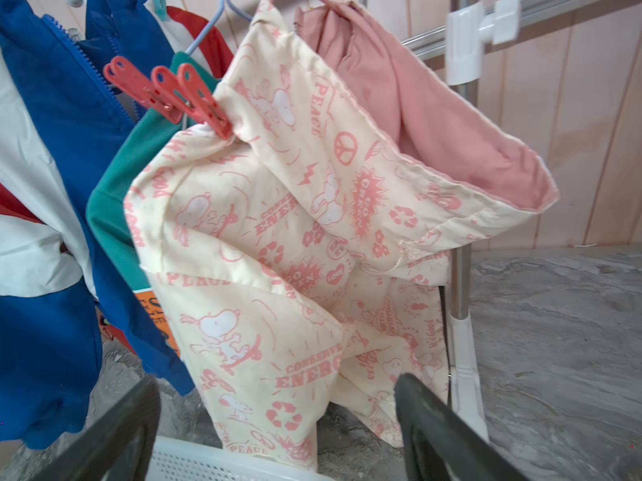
Which has more distance from the camera: pixel (x=364, y=49) or pixel (x=29, y=264)? Pixel (x=364, y=49).
I need to know: is pixel (x=152, y=175) over 0.37 m from the camera? No.
Estimate how far from the lens pixel (x=287, y=263) is. About 0.271 m.
Which is farther away in this picture, pixel (x=537, y=449) or pixel (x=594, y=124)? Pixel (x=594, y=124).
How far is pixel (x=94, y=134) from me, looking through this camera? About 0.234 m.
how far apart pixel (x=287, y=263) and pixel (x=594, y=124) About 0.500 m.
